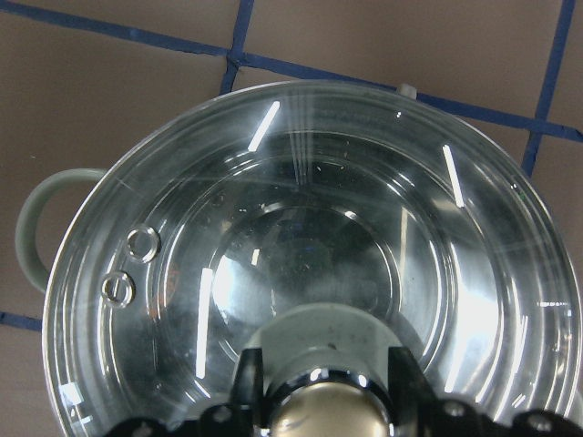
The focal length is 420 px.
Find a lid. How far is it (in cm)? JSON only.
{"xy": [284, 196], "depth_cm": 26.8}
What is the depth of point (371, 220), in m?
0.274
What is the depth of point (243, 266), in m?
0.273
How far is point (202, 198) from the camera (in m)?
0.247
